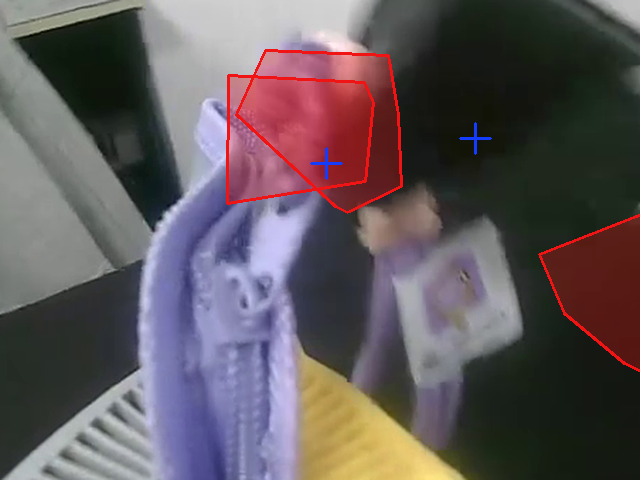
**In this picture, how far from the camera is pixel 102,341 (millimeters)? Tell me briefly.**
Its depth is about 372 mm.

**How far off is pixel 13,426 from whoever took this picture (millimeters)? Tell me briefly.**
I'd say 330 mm.

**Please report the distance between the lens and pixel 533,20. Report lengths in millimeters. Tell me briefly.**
I'd estimate 122 mm.

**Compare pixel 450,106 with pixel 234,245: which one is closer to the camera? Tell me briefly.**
It's pixel 234,245.

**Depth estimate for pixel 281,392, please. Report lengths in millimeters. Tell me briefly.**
Looks like 87 mm.

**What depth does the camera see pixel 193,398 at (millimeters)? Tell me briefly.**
The depth is 88 mm.

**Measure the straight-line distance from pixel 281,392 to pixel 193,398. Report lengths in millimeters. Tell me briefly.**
That's roughly 12 mm.

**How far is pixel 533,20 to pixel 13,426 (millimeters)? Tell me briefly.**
It's about 320 mm.

